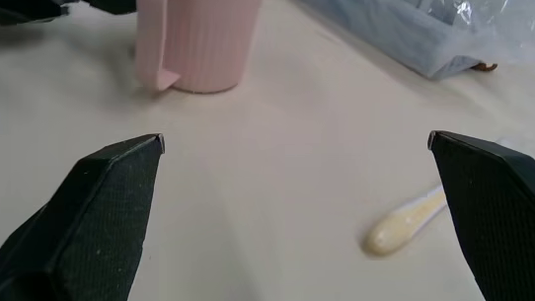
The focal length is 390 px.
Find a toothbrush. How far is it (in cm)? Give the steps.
Position in the image: (400, 226)
Edge pixels: (396, 209), (415, 233)
Apparent size = sqrt((415 - 396)**2 + (233 - 209)**2) = 31 px
True size ~ 1.6 cm
Depth = focal length * true size / apparent size = 390 * 1.6 / 31 = 20.1 cm
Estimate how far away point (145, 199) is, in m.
0.09
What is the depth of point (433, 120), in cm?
33.5
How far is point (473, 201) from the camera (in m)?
0.08
